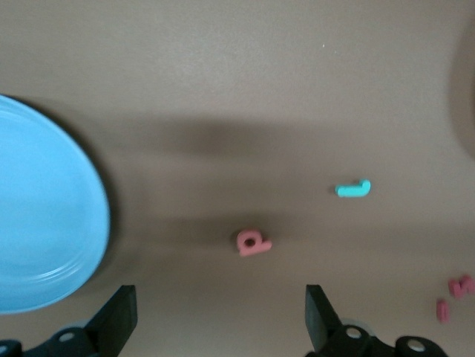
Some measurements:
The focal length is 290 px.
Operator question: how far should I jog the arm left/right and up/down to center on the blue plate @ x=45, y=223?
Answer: 0.166 meters to the left and 0.016 meters up.
